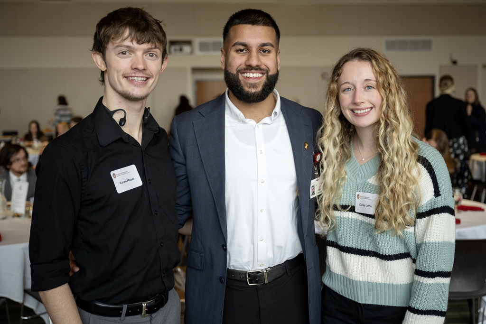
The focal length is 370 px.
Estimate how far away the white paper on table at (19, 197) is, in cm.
311.3
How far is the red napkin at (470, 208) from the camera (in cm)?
311.3
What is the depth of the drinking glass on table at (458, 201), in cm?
317.8
